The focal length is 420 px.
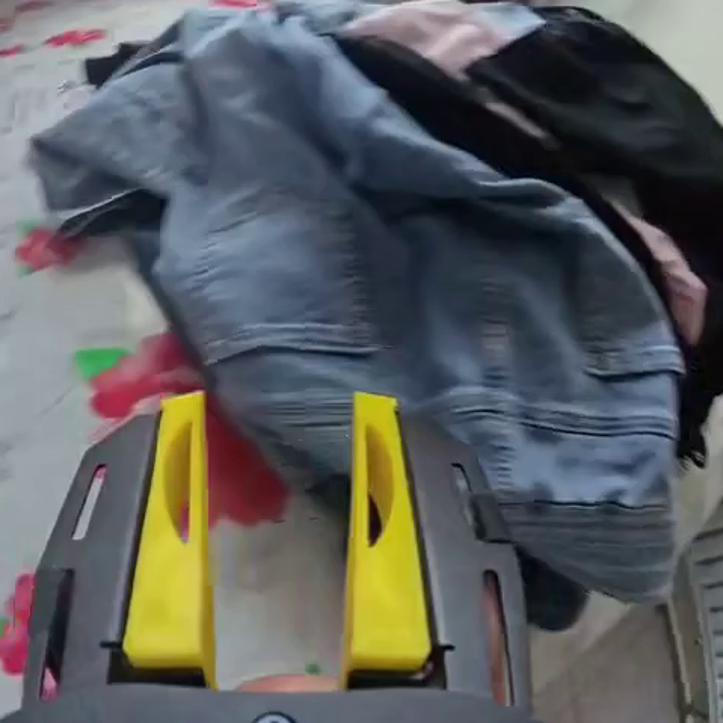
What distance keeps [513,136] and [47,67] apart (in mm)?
836

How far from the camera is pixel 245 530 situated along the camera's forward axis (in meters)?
0.293

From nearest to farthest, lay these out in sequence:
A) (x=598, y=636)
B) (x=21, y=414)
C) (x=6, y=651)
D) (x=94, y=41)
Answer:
(x=6, y=651), (x=21, y=414), (x=598, y=636), (x=94, y=41)

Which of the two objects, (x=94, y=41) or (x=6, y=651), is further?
(x=94, y=41)

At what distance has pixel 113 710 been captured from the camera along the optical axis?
0.035 m

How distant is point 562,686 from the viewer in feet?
1.139

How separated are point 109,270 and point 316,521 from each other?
1.029 feet

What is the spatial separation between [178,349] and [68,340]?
0.104m

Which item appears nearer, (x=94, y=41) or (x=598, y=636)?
(x=598, y=636)

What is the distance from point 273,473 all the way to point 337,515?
0.203 ft

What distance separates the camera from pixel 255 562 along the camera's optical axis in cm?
28.4

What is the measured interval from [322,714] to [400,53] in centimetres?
39.0

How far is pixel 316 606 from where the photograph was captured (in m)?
0.284

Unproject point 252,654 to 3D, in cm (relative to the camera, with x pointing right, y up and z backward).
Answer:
(-6.9, -20.9, -24.9)

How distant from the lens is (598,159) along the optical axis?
32.8cm

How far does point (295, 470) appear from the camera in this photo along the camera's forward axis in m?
0.317

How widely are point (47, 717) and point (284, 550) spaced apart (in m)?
0.283

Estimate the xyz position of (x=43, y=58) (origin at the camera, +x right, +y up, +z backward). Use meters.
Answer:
(-0.589, 0.654, -0.575)

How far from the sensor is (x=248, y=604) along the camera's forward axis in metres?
0.266

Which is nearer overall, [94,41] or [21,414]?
[21,414]

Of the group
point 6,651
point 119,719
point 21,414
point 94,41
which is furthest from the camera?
point 94,41

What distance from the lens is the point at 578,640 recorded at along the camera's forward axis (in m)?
0.353

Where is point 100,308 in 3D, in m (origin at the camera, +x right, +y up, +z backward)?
(-0.240, 0.056, -0.344)
